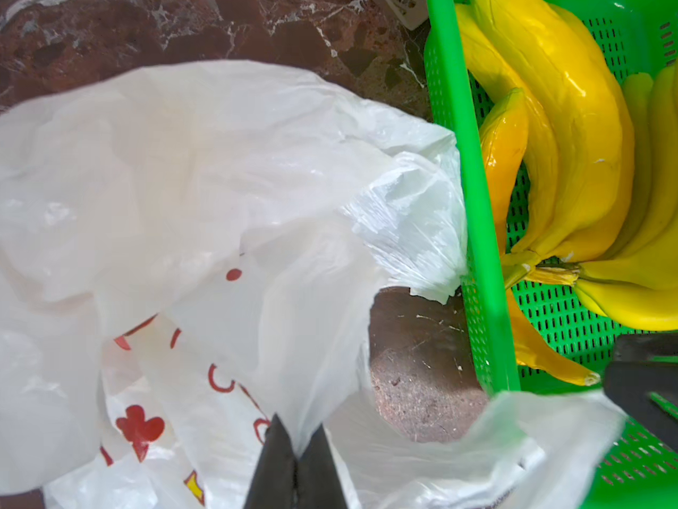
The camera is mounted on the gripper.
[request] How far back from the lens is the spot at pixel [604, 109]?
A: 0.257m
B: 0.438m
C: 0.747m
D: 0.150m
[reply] A
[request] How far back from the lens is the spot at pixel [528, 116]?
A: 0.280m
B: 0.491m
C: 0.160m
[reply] A
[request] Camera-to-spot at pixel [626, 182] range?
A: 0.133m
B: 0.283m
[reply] B
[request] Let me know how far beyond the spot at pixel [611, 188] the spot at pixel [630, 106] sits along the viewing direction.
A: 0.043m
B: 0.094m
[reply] A
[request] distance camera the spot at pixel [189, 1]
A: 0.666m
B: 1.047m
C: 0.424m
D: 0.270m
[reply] D
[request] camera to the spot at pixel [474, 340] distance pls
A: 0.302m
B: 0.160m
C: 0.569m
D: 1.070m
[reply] A
